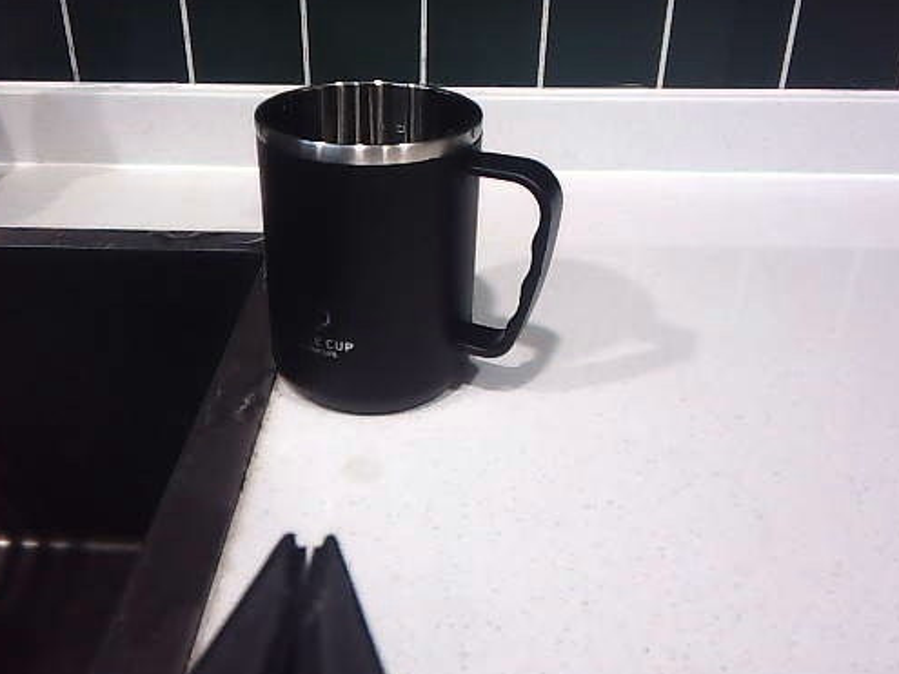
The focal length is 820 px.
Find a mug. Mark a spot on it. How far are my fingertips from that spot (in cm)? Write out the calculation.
Where the fingertips would meet: pixel (318, 569), depth ≈ 9.6 cm
Mug: pixel (371, 164), depth ≈ 27.8 cm
Forward = object depth - fingertip depth = 27.8 - 9.6 = 18.2 cm
Right of the fingertips ≈ 0.1 cm
Down from the fingertips ≈ -6.5 cm
Straight-line distance = √(forward² + right² + down²) = √(18.2² + 0.1² + (-6.5)²) = 19.3 cm
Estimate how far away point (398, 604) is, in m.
0.240
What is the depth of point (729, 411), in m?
0.321
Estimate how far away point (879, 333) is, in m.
0.372
